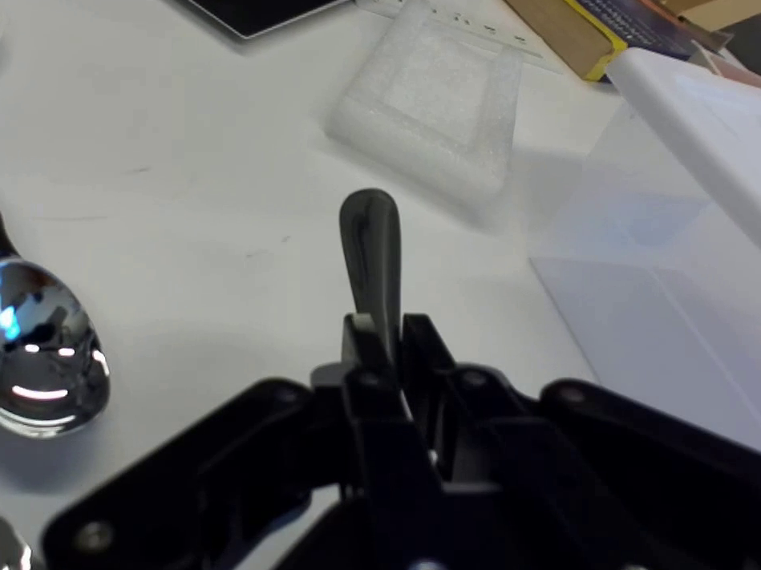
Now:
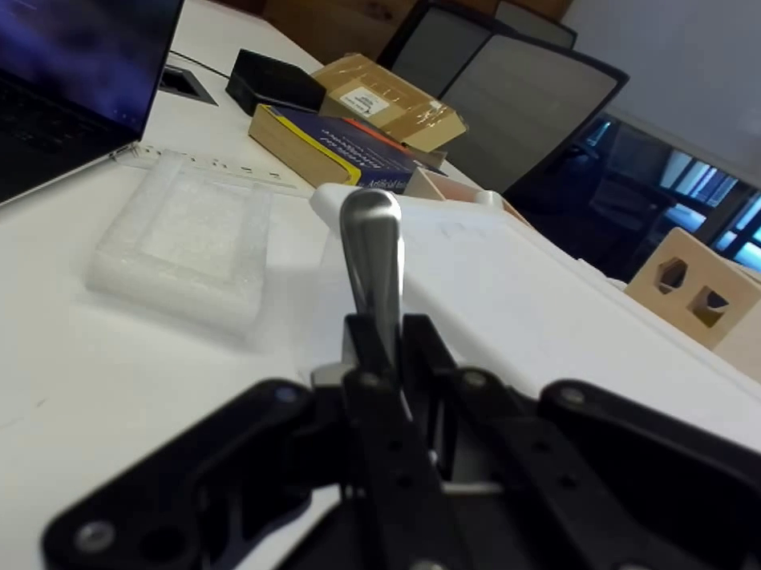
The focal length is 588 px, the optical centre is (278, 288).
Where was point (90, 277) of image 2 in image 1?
[330, 124]
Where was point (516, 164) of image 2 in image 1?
out of view
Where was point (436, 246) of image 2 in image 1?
[757, 143]
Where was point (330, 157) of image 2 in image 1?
[593, 24]
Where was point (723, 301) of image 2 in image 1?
out of view
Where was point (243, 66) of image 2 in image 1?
out of view
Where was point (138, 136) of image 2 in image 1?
out of view
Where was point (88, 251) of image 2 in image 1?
[328, 96]
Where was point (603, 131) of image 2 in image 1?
out of view
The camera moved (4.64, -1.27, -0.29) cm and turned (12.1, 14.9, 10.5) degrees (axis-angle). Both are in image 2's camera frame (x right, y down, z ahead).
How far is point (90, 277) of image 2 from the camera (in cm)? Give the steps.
In image 1: (330, 124)
Lens distortion: small
Without the rotation = (330, 124) rotated by (-12.1, -14.9, -10.5) degrees = (158, 258)
Disparity in x = 158 - 90 = 68 px
Pixels from centre = 158 - 278 = -120 px
Depth = (focal length · move right - pixels from centre · move ahead) / disparity = (588 · 4.64 - (-120) · (-0.29)) / 68 = (2728.32 - 34.8) / 68 = 2693.52 / 68 = 39.6 cm
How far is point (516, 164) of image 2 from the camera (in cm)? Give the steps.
In image 1: out of view, so can't triangulate
Estimated depth ≈ 128.7 cm
